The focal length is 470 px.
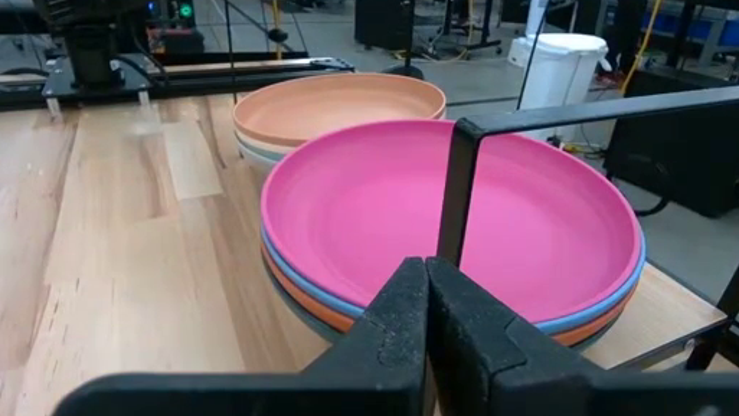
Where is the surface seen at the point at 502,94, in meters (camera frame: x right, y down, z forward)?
(1.091, -0.936, 3.799)

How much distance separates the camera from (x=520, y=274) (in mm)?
226

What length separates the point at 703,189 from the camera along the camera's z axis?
219.9 cm

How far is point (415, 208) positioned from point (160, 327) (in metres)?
0.17

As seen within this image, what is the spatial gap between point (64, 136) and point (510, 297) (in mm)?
540

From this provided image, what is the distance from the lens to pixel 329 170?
30.0 centimetres

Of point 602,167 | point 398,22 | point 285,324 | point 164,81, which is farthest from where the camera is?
point 398,22

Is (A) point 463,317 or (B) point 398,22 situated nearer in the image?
(A) point 463,317

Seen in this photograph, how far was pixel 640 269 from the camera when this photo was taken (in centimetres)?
20.9

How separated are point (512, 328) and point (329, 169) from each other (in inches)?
9.42

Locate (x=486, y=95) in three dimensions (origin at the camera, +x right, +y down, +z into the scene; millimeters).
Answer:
(953, -917, 3775)

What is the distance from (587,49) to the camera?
2.71 meters

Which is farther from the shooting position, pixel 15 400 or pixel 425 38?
pixel 425 38

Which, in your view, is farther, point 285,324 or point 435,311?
point 285,324

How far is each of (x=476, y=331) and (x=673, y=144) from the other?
265.0cm

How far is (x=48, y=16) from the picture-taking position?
0.46 metres

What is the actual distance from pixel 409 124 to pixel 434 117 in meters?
0.09

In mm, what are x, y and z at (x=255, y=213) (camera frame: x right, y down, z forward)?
(-99, 5, 415)

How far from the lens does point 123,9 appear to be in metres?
0.46

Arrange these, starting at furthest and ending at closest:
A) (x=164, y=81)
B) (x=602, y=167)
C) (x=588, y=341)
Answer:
(x=602, y=167) → (x=164, y=81) → (x=588, y=341)

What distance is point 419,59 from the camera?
15.306 feet

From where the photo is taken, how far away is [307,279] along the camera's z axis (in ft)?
0.67

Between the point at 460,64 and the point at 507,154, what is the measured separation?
4.64 meters
